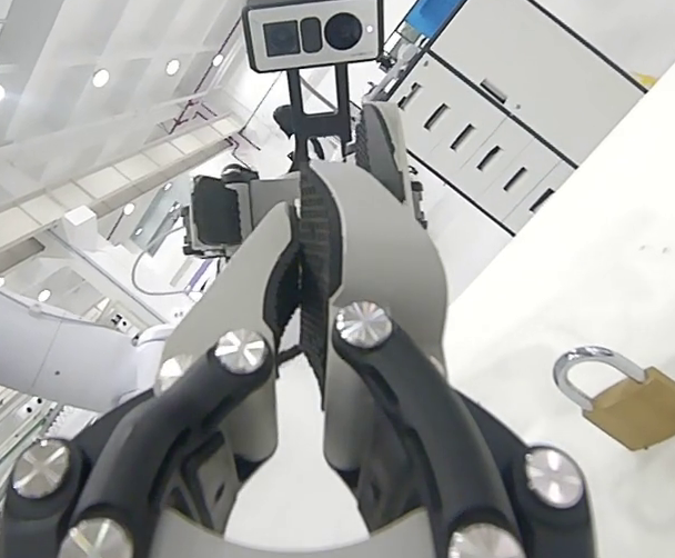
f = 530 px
Work out which of the brass padlock at (645, 406) and the spot at pixel (98, 365) is closer to the camera.
The brass padlock at (645, 406).
Camera-wise, the spot at pixel (552, 78) or the spot at pixel (18, 82), which is closer?
The spot at pixel (552, 78).
The spot at pixel (487, 356) is how far from the camera?
480 mm.
What distance separates the spot at pixel (572, 420) from the camera?
340 mm.
Work out which of the spot at pixel (369, 2) and the spot at pixel (123, 96) is closer to the camera.
The spot at pixel (369, 2).
Between the brass padlock at (645, 406) and the spot at pixel (18, 82), how far is it?
5371 mm.
